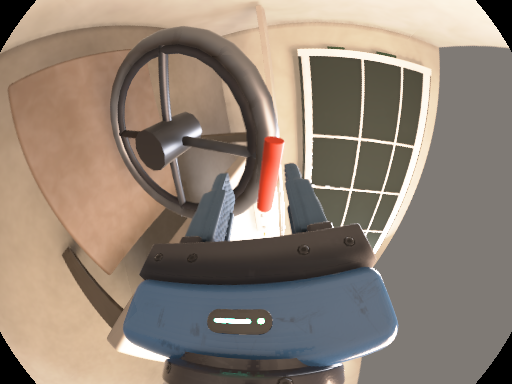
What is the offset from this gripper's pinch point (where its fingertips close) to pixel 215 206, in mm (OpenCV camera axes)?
(-28, 18, -44)

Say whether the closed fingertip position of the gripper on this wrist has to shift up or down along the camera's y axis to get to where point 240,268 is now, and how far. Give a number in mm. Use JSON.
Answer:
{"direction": "down", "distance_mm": 35}

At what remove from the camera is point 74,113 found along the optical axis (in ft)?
0.715

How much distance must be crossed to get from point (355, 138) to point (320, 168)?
564 mm

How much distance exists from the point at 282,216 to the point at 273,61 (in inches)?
68.85

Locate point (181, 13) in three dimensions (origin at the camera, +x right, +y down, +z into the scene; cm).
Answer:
(-53.2, -127.4, 70.2)

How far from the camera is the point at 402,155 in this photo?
1529 mm

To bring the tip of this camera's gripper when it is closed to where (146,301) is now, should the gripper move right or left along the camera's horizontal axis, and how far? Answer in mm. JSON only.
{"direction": "left", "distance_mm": 42}

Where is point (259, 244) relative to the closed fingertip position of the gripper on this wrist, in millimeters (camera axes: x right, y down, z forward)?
(-1, 29, -88)

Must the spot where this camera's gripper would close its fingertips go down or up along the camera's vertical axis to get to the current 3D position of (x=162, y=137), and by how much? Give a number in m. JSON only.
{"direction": "up", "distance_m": 0.068}

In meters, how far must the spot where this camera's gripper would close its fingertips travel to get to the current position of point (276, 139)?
0.049

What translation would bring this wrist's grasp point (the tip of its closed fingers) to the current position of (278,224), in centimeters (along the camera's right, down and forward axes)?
(24.7, 36.9, 176.0)

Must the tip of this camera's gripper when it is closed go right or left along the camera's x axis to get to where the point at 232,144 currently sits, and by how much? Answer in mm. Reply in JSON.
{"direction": "left", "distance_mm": 35}

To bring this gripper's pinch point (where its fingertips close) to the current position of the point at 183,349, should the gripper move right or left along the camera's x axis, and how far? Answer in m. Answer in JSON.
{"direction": "left", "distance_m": 0.023}

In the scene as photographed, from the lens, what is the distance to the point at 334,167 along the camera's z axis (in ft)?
6.370

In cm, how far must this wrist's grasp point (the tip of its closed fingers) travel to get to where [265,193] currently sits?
4.4

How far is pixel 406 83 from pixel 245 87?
6.721ft

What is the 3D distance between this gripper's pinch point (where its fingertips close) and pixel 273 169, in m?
0.031

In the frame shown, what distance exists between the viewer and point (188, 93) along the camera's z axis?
1356 millimetres

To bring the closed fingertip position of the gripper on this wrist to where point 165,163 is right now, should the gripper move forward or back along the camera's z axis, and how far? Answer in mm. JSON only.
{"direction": "forward", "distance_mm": 80}
